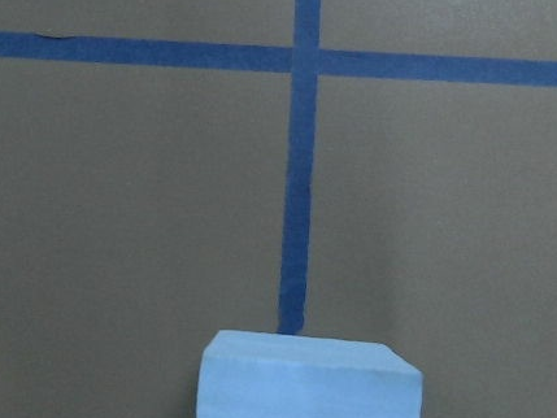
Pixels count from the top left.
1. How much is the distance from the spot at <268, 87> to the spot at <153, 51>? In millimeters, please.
That's roughly 45 mm.
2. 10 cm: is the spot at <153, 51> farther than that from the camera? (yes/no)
Yes.
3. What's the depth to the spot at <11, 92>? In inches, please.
Around 8.8 in.
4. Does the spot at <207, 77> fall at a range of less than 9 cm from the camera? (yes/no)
No.
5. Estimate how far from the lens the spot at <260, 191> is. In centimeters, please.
Roughly 22.2 cm from the viewpoint.
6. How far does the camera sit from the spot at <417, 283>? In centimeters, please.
Close to 21.9 cm.
